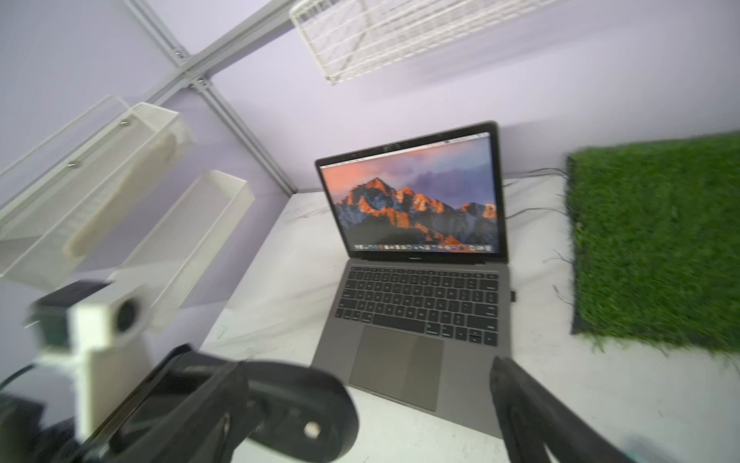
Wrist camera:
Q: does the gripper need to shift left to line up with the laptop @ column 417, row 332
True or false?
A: False
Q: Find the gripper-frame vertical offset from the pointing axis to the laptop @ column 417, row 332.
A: 230mm down
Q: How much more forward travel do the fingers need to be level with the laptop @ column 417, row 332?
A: About 231mm
